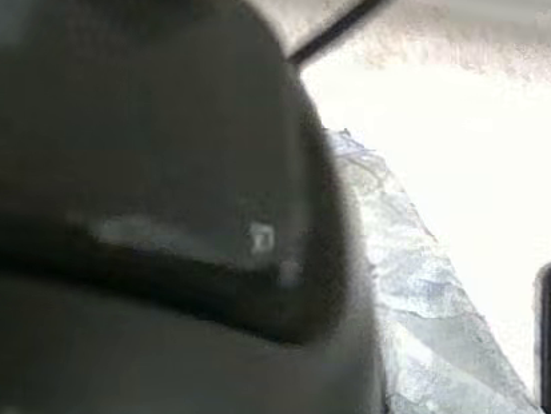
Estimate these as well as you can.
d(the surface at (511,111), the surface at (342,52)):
7 centimeters
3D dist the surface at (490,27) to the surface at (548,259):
9 centimeters
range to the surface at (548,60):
33 centimeters
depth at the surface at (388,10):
32 centimeters
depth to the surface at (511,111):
34 centimeters
